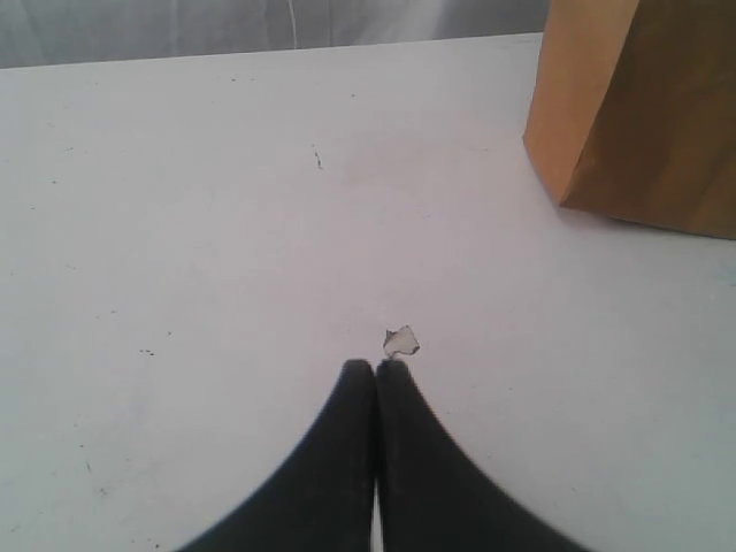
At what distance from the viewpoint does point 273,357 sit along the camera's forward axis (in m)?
0.306

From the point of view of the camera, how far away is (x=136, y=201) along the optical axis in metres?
0.411

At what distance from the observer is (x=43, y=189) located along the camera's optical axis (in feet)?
1.410

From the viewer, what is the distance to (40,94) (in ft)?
1.716

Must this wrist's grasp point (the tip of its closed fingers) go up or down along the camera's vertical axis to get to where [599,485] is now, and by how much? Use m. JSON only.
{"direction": "down", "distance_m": 0.067}

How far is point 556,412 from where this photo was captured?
10.40 inches

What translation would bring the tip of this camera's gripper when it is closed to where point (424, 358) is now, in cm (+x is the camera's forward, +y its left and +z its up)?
(17.1, -2.9, -2.3)

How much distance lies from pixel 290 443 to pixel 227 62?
0.407m

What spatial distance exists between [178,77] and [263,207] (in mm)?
217

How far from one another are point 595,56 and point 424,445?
0.891 feet

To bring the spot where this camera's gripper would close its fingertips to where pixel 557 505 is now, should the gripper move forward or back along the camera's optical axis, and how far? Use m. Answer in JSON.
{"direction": "forward", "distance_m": 0.115}

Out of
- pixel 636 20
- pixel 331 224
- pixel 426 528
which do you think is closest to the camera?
pixel 426 528

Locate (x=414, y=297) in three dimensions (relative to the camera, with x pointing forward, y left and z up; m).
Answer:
(0.323, -0.028, -0.027)

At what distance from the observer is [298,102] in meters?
0.488

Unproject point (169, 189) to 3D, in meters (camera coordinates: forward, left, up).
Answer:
(0.418, 0.144, 0.045)

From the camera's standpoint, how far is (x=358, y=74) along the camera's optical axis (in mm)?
523

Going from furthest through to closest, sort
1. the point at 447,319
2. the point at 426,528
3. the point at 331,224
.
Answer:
the point at 331,224
the point at 447,319
the point at 426,528

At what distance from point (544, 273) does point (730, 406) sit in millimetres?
109

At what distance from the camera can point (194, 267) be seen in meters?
0.361

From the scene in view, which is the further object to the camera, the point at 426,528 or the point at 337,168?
the point at 337,168

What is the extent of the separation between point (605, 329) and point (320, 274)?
163 mm

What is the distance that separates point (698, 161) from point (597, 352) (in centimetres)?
11.8

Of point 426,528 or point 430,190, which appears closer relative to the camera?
point 426,528

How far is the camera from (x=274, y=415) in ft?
0.919

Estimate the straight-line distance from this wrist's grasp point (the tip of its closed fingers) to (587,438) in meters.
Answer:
0.174

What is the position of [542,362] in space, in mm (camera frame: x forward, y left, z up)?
(284, -88, -56)
